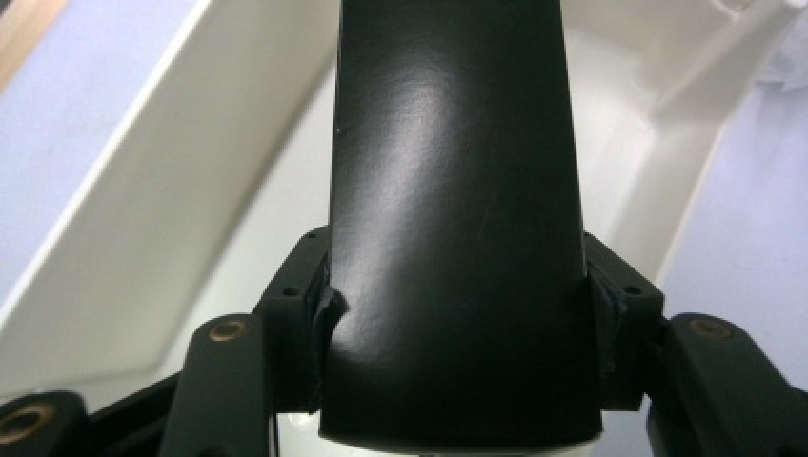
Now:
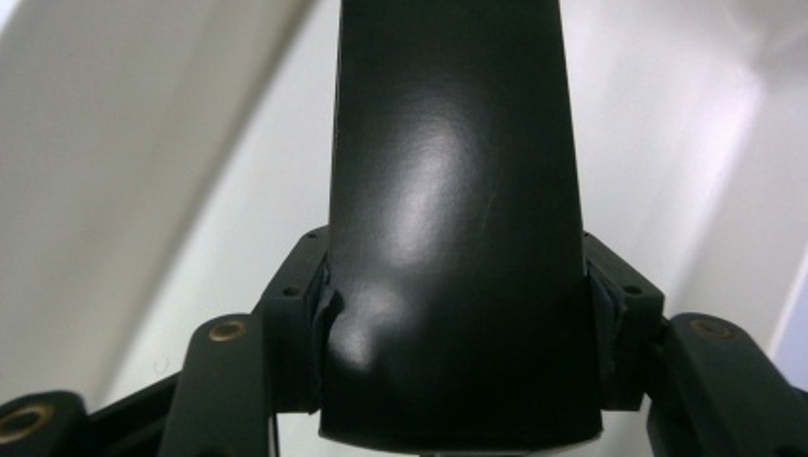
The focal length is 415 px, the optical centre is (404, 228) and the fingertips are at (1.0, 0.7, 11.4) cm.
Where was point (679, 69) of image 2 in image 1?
[594, 117]
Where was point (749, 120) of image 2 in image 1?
[646, 158]
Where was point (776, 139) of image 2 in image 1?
[663, 171]
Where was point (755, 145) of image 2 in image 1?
[650, 175]
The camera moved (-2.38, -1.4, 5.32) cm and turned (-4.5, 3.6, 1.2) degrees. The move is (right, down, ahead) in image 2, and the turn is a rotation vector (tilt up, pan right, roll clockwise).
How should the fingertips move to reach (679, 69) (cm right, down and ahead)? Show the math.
Match in image 1: (594, 117)
Lens distortion: small
Without the rotation = (594, 117) rotated by (4.5, -3.6, -1.2) degrees = (565, 81)
Shift in x = 565 - 679 = -114 px
Pixels from centre = 565 - 404 = 161 px
Depth = (focal length * move right - pixels from centre * move ahead) / shift = (415 * (-2.38) - 161 * 5.32) / (-114) = (-987.7 - 856.52) / (-114) = -1844.22 / (-114) = 16.2 cm
Right of the camera ≈ 10.9 cm
Down from the camera ≈ -6.3 cm
From the fingertips = (right, down, depth) - fingertips = (10.9, -6.3, 16.2) - (1.0, 0.7, 11.4) = (9.9, -7.0, 4.8) cm
Is that point where the fingertips would close? no
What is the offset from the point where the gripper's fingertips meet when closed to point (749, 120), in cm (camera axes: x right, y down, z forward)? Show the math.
Match in image 1: (646, 158)
Lens distortion: small
Without the rotation = (646, 158) rotated by (4.5, -3.6, -1.2) degrees = (614, 122)
Shift in x = 614 - 749 = -135 px
Pixels from centre = 614 - 404 = 210 px
Depth = (focal length * move right - pixels from centre * move ahead) / shift = (415 * (-2.38) - 210 * 5.32) / (-135) = (-987.7 - 1117.2) / (-135) = -2104.9 / (-135) = 15.6 cm
Right of the camera = (x - centre x) * depth / focal length = (749 - 404) * 15.6 / 415 = 13.0 cm
Down from the camera = (y - centre y) * depth / focal length = (120 - 228) * 15.6 / 415 = -4.1 cm
From the fingertips = (right, down, depth) - fingertips = (13.0, -4.1, 15.6) - (1.0, 0.7, 11.4) = (12.0, -4.8, 4.2) cm
Is that point where the fingertips would close? no
